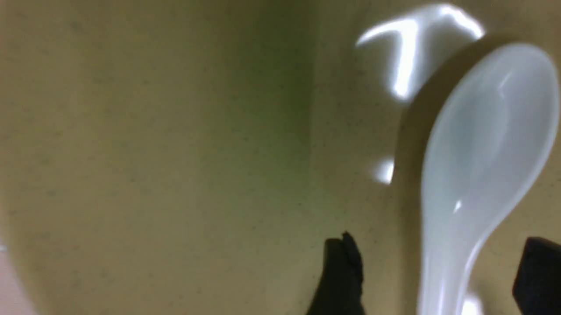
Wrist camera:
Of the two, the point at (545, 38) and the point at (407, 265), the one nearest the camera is the point at (545, 38).
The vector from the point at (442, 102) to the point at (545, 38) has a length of 0.042 m.
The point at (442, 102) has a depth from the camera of 0.153 m.
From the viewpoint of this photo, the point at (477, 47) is 0.148 m away.
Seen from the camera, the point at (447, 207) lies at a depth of 0.166 m.
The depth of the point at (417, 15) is 0.139 m.
